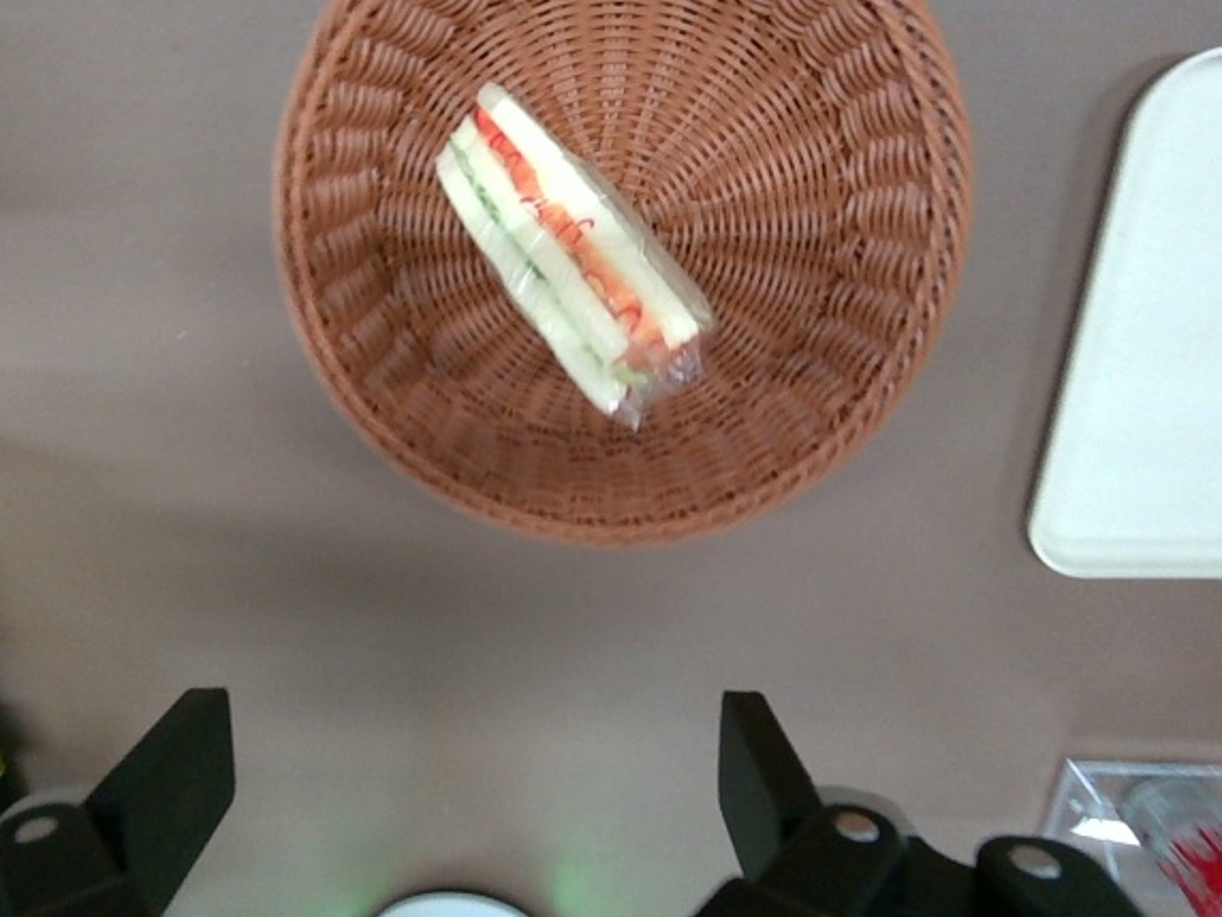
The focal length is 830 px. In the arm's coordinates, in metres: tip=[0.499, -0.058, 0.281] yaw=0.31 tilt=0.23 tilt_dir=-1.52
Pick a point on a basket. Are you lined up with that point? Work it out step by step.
Basket: pixel (744, 63)
Where the gripper would land: (547, 340)
Offset right in the picture ≈ 0.086 m
Offset up in the picture ≈ 0.125 m
Picture right, in the arm's axes = (cos(yaw), sin(yaw)) = (cos(0.31), sin(0.31)) = (0.952, 0.305)
Picture up, in the arm's axes = (-sin(yaw), cos(yaw)) = (-0.305, 0.952)
Move = offset right × picture right + offset up × picture up = 0.086 × (0.952, 0.305) + 0.125 × (-0.305, 0.952) = (0.044, 0.145) m
Goal = tip + move = (0.499, -0.058) + (0.044, 0.145) = (0.543, 0.087) m
Length of the move = √(0.044² + 0.145²) = 0.152 m
Lined up (within 0.02 m)? 0.152 ≥ 0.02, so no
